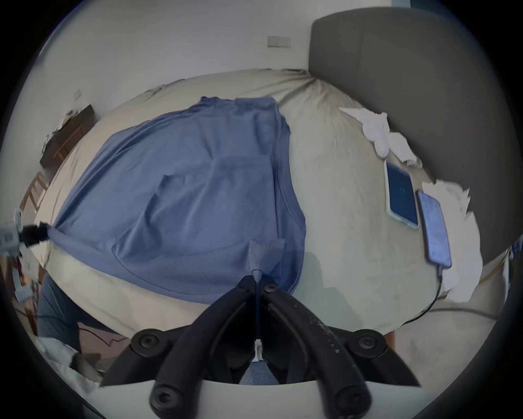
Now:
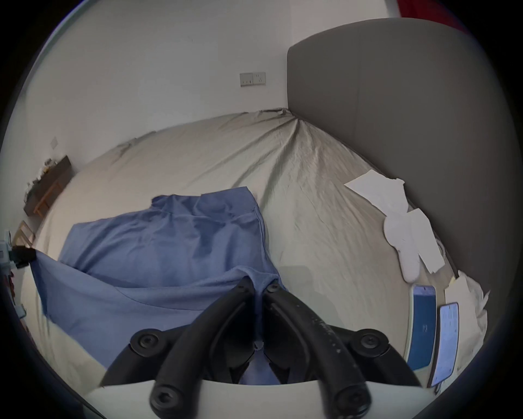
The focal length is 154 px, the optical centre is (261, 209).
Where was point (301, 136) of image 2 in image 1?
[314, 85]
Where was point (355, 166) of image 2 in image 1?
[352, 105]
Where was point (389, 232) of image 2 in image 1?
[366, 130]
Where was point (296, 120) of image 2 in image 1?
[313, 78]
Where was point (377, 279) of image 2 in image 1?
[353, 145]
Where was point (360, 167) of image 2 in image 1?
[356, 106]
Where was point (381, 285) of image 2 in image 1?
[357, 148]
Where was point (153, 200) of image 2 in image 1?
[201, 99]
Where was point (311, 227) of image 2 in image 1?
[309, 116]
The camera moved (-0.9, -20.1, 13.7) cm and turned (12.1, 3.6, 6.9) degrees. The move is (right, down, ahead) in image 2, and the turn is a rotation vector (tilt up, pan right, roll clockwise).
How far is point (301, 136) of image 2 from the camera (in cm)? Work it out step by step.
Same point in image 1: (314, 85)
Lens distortion: too large to triangulate
Depth ≈ 55.2 cm
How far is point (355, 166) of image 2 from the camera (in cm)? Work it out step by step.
Same point in image 1: (352, 105)
Lens distortion: too large to triangulate
Depth ≈ 39.1 cm
